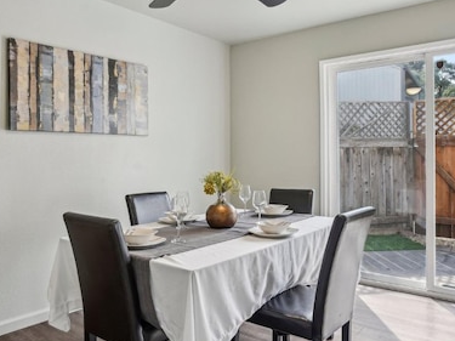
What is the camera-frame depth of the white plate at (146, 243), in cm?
201.4
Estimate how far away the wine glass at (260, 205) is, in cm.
274.0
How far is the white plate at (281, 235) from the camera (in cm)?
226.8
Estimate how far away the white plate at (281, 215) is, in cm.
287.5
